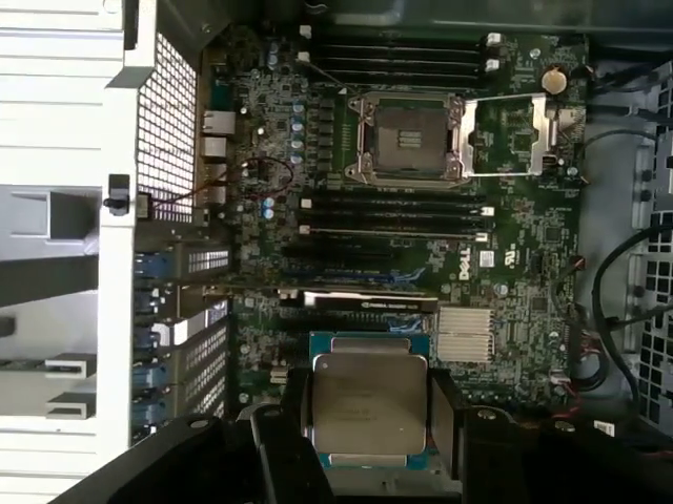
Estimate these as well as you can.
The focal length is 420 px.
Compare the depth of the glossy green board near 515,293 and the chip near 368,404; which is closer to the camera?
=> the chip
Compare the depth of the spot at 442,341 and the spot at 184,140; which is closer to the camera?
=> the spot at 184,140
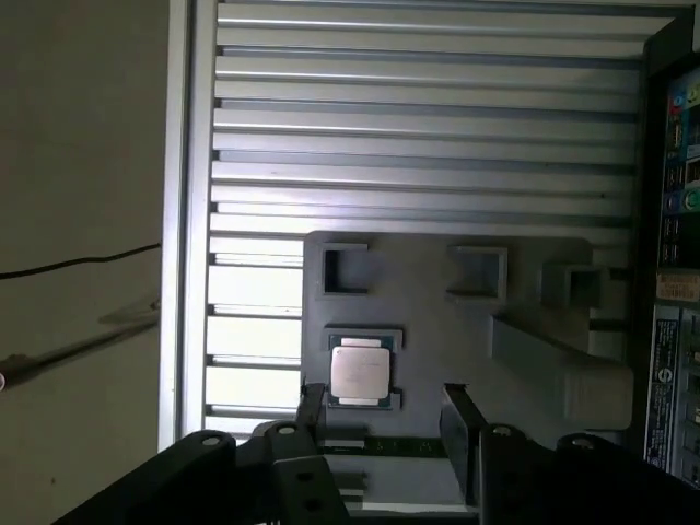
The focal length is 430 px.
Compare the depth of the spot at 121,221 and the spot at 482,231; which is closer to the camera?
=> the spot at 482,231
